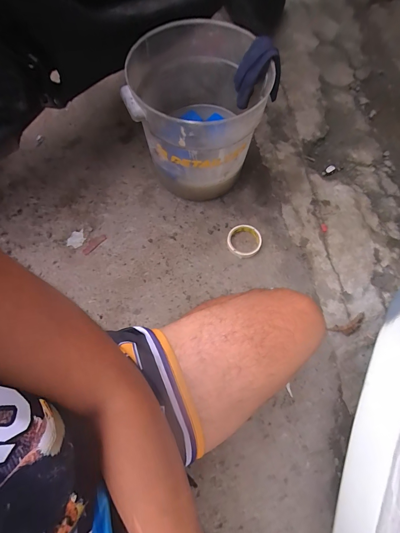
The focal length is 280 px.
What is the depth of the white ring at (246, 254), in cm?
76.9
